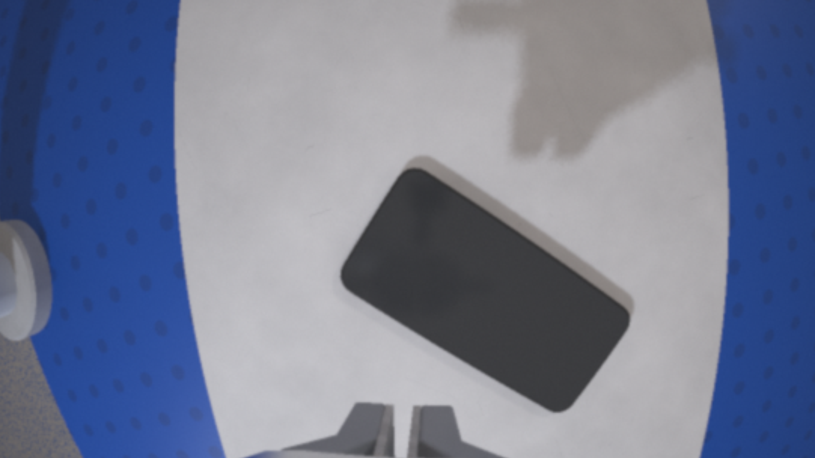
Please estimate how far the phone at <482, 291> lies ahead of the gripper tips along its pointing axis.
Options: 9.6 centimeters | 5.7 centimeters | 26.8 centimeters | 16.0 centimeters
9.6 centimeters
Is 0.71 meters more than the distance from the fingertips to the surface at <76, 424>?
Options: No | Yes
Yes
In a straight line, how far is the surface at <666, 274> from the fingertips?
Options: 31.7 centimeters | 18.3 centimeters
18.3 centimeters
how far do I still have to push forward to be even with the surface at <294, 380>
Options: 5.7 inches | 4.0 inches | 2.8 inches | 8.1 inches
4.0 inches
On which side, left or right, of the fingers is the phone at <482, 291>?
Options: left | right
right
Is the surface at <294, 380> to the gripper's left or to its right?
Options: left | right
left
